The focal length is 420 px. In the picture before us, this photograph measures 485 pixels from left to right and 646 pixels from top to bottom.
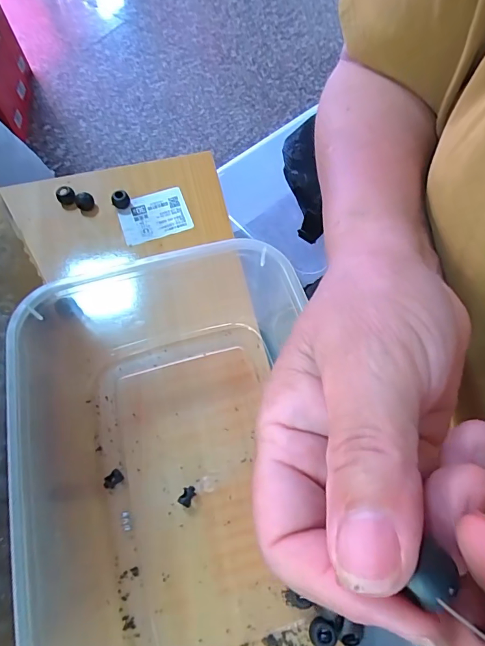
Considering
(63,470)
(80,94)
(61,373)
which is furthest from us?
(80,94)

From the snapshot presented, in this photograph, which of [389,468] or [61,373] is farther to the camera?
[61,373]

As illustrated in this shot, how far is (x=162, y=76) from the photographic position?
1233 mm

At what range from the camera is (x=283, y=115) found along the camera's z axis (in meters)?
1.125

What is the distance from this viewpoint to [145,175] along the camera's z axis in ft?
1.278

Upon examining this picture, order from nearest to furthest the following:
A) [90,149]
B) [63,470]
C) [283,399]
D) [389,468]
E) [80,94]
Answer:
[389,468], [283,399], [63,470], [90,149], [80,94]

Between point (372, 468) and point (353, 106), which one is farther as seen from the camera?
point (353, 106)

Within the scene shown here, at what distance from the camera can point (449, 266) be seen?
6.98 inches

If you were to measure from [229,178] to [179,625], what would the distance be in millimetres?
633

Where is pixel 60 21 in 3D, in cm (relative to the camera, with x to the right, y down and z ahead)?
(-62.3, -103.5, 143.0)

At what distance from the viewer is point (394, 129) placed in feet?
0.709

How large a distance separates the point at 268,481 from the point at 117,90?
4.470ft

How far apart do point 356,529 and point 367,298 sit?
0.064 m

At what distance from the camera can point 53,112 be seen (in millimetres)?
1192

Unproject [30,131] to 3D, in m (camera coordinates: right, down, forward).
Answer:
(-0.594, -0.537, 1.171)

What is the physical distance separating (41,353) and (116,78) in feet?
4.014

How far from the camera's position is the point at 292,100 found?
1156mm

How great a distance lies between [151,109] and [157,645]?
1.239 meters

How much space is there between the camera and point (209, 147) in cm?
108.9

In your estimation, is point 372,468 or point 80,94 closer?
point 372,468

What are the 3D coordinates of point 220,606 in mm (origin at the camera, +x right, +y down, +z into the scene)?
(-13, 165, 243)

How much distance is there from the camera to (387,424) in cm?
10.4

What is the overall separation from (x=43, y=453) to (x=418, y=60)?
32.3cm
